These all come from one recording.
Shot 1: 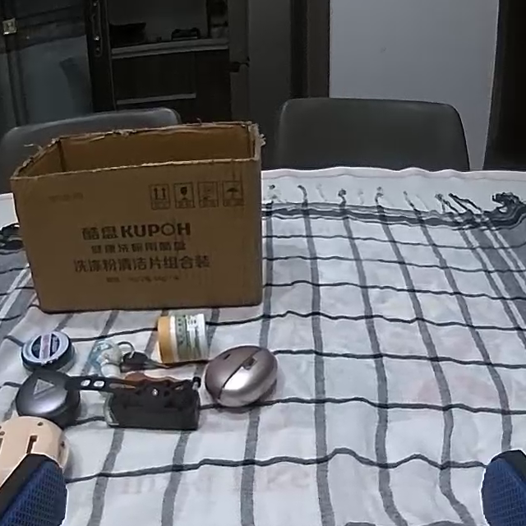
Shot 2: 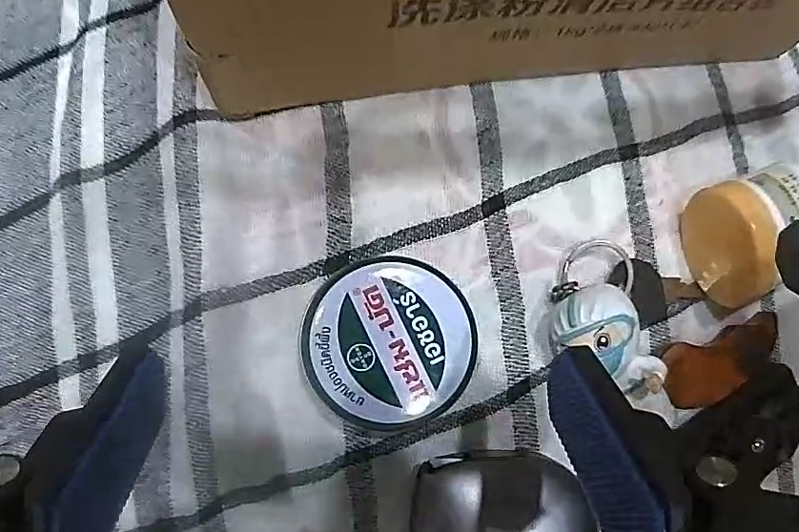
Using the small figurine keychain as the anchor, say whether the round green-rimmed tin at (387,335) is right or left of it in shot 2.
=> Left.
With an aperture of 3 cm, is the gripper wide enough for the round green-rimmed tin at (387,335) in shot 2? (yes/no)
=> No.
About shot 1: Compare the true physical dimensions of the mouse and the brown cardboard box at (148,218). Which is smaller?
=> The mouse.
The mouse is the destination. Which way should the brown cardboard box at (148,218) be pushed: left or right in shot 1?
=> Right.
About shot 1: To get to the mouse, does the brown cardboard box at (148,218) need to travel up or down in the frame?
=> Down.
